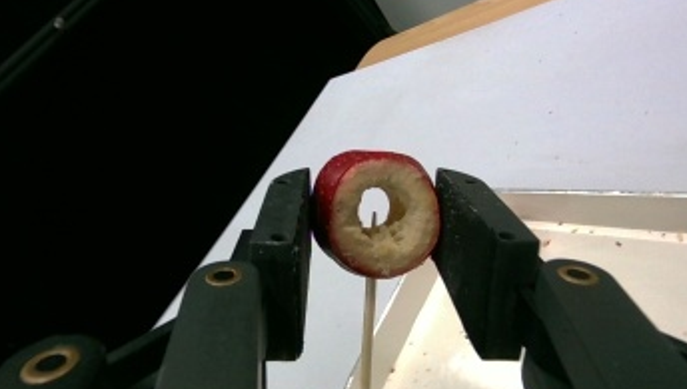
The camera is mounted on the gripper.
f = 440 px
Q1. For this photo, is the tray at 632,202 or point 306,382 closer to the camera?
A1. the tray at 632,202

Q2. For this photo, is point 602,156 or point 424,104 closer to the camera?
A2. point 602,156

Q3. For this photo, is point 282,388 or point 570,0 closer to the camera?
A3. point 282,388

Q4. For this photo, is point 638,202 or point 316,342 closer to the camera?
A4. point 638,202

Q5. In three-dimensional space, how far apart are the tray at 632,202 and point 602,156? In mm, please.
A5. around 51 mm

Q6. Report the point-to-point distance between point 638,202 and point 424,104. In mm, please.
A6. around 230 mm

